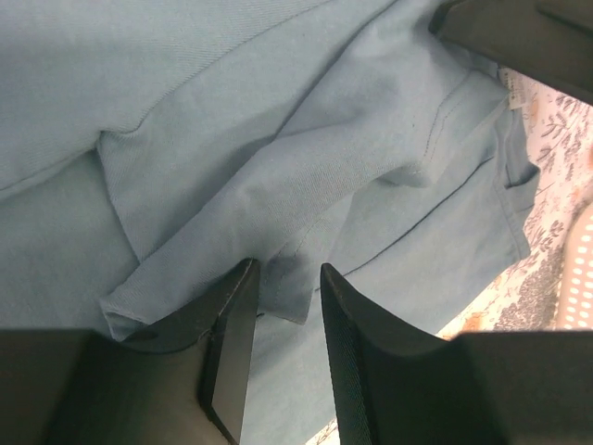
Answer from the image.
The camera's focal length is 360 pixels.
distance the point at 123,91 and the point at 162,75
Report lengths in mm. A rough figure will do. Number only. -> 13
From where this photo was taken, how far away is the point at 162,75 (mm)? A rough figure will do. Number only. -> 113
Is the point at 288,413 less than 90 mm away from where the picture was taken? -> no
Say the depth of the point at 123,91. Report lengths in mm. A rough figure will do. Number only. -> 107
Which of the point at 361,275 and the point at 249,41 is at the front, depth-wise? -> point at 249,41
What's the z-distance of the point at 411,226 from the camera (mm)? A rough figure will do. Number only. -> 204
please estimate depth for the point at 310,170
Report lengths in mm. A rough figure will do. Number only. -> 130
